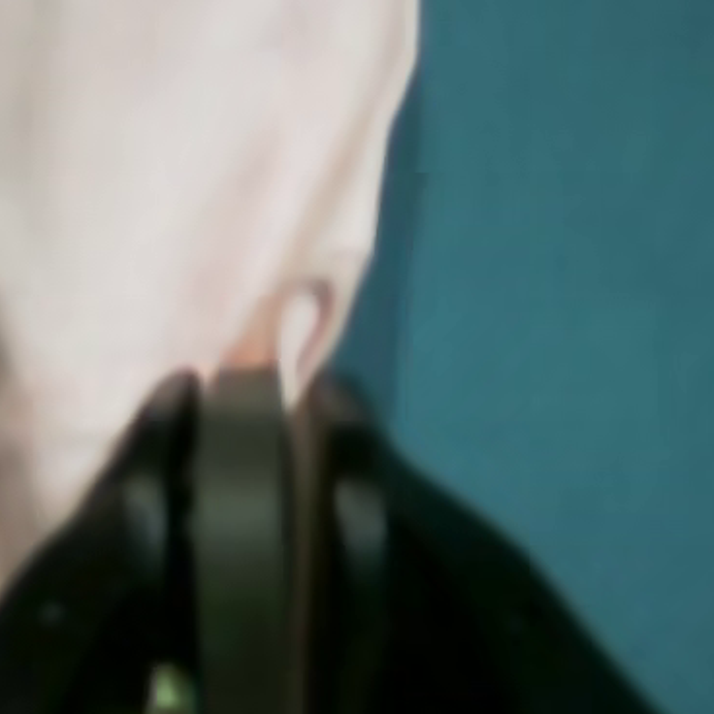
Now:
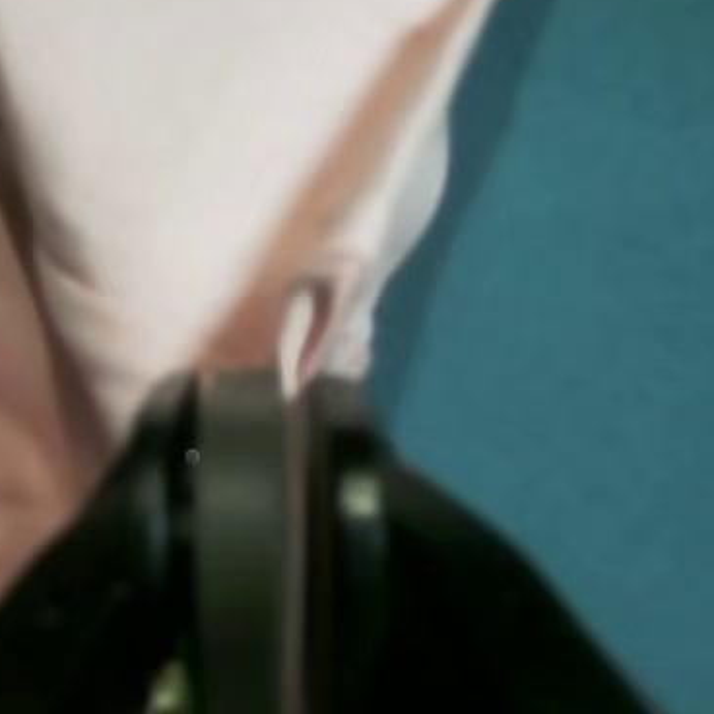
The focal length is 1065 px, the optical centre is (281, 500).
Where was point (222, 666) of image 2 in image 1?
on the gripper
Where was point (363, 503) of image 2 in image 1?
on the gripper
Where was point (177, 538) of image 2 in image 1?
on the gripper
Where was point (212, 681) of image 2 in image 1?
on the gripper
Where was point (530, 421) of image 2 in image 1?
out of view
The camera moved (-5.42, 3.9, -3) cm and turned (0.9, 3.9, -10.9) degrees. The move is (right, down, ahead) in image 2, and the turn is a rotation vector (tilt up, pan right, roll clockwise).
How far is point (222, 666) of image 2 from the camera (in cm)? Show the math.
Same point in image 1: it moves with the camera, so can't triangulate
Depth by eye: about 9.4 cm
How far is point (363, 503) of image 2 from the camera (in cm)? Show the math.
Same point in image 1: it moves with the camera, so can't triangulate
Depth by eye: about 9.3 cm
